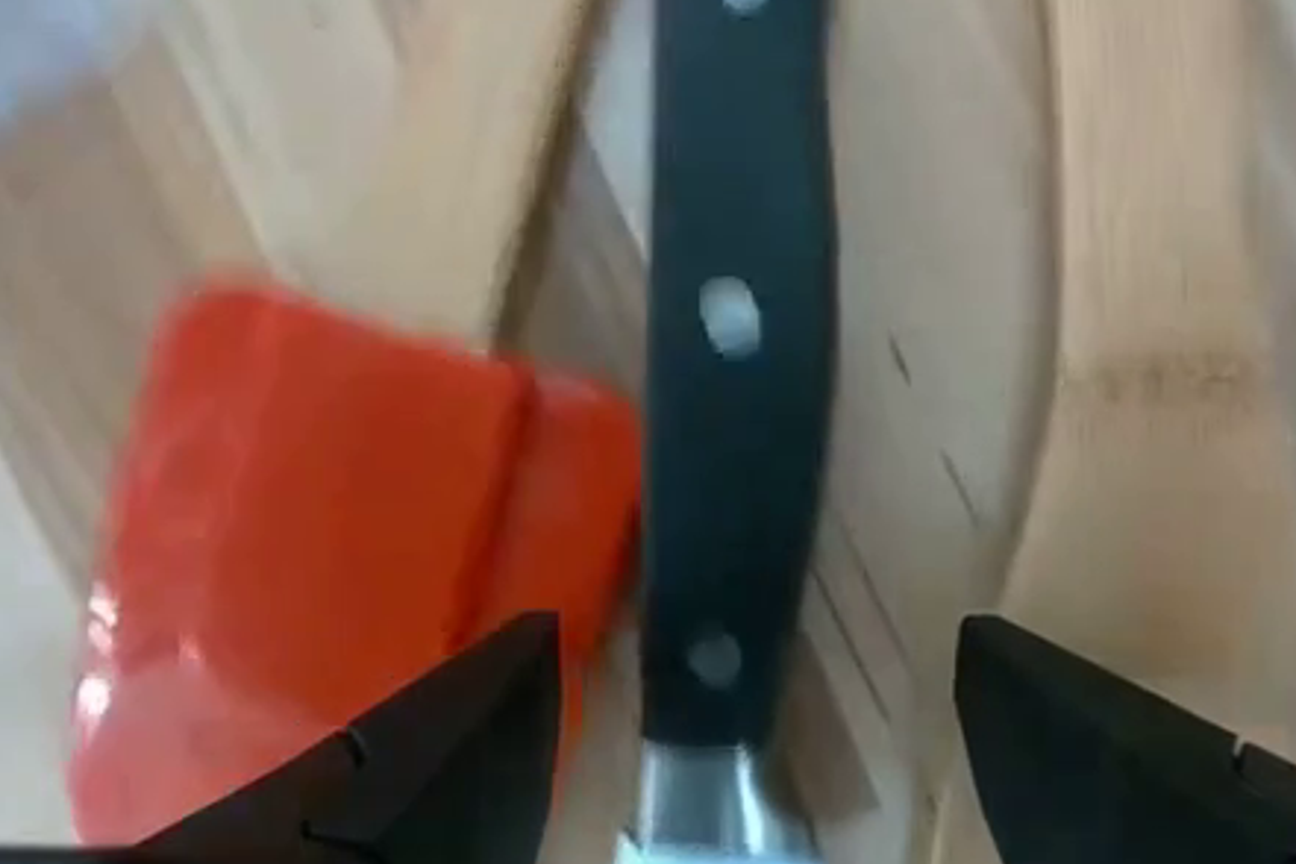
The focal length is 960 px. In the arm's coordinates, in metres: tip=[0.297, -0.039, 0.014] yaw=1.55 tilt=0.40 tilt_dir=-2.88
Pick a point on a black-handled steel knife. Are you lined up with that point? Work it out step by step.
Black-handled steel knife: pixel (730, 415)
Going straight down, the gripper lands at: (772, 670)
Offset right in the picture ≈ -0.005 m
Offset up in the picture ≈ 0.030 m
Picture right, in the arm's axes = (cos(yaw), sin(yaw)) = (cos(1.55), sin(1.55)) = (0.021, 1.000)
Picture up, in the arm's axes = (-sin(yaw), cos(yaw)) = (-1.000, 0.021)
Move = offset right × picture right + offset up × picture up = -0.005 × (0.021, 1.000) + 0.030 × (-1.000, 0.021) = (-0.030, -0.004) m
Target = tip + move = (0.297, -0.039) + (-0.030, -0.004) = (0.267, -0.043) m
Distance to move = √((-0.030)² + (-0.004)²) = 0.030 m
Lined up (within 0.02 m)? 0.030 ≥ 0.02, so no
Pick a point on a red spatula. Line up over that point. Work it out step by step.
Red spatula: pixel (324, 609)
Going straight down, the gripper lands at: (772, 670)
Offset right in the picture ≈ -0.052 m
Offset up in the picture ≈ 0.007 m
Picture right, in the arm's axes = (cos(yaw), sin(yaw)) = (cos(1.55), sin(1.55)) = (0.021, 1.000)
Picture up, in the arm's axes = (-sin(yaw), cos(yaw)) = (-1.000, 0.021)
Move = offset right × picture right + offset up × picture up = -0.052 × (0.021, 1.000) + 0.007 × (-1.000, 0.021) = (-0.008, -0.052) m
Target = tip + move = (0.297, -0.039) + (-0.008, -0.052) = (0.289, -0.091) m
Distance to move = √((-0.008)² + (-0.052)²) = 0.053 m
Lined up already (within 0.02 m)? 0.053 ≥ 0.02, so no
